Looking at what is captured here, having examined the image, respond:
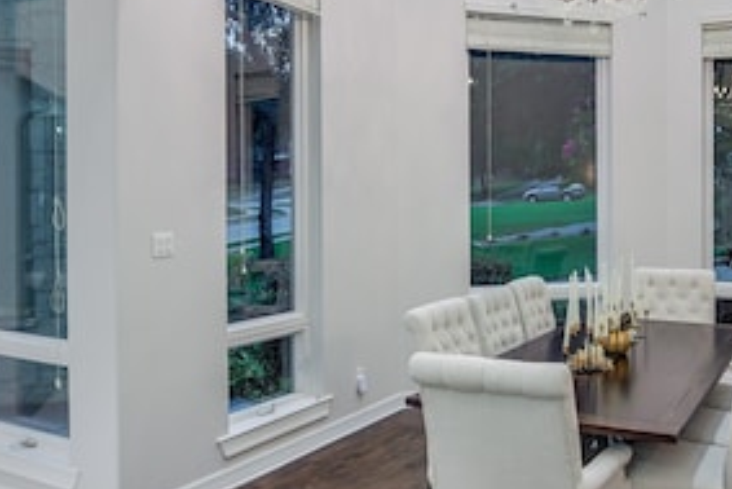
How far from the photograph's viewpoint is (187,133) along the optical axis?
412 centimetres

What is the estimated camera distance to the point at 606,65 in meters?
5.91

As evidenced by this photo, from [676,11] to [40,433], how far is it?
16.3 ft

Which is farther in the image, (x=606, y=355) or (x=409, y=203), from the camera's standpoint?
(x=409, y=203)

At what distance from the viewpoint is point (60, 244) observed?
4.28m

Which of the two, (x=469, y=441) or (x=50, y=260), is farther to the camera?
(x=50, y=260)

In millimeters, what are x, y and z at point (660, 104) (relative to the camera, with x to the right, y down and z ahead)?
(2296, -1087, 5913)

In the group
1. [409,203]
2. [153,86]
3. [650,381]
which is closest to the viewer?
[650,381]

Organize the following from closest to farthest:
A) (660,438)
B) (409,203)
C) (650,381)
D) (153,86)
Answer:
(660,438) < (650,381) < (153,86) < (409,203)

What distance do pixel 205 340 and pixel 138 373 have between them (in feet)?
1.36

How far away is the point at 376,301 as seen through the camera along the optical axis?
5.35 m

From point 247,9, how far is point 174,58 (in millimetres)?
683

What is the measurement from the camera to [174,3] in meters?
3.99

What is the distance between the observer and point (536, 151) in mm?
6027

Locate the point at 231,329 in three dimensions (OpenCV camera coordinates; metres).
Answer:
(-0.66, 0.43, 4.50)

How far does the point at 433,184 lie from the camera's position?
18.7 feet

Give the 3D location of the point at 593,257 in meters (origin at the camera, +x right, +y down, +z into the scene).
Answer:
(1.80, 0.10, 6.15)

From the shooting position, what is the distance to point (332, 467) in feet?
15.2

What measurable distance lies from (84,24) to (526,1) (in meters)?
3.19

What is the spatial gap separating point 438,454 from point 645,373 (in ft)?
3.83

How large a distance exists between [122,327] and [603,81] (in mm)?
3881

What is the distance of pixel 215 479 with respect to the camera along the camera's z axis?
4.32 metres
